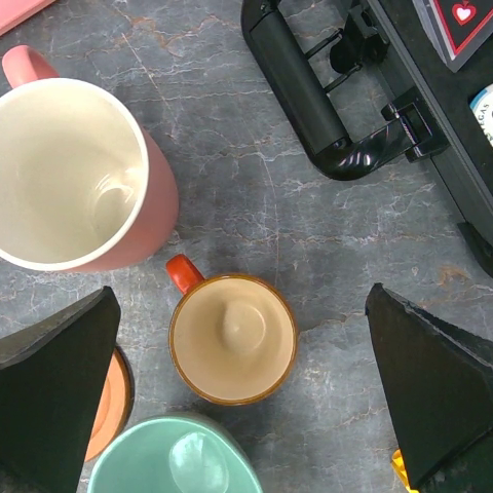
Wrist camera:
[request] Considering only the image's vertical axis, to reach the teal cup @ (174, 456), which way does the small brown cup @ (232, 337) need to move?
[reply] down
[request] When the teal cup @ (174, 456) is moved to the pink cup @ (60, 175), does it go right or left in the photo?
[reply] left
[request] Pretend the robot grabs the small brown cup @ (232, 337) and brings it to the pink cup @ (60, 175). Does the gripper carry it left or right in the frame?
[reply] left
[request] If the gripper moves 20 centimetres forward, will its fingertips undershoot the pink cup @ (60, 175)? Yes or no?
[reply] no
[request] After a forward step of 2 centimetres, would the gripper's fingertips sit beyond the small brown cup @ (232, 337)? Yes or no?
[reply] no
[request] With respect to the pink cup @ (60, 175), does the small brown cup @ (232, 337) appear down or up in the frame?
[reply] down
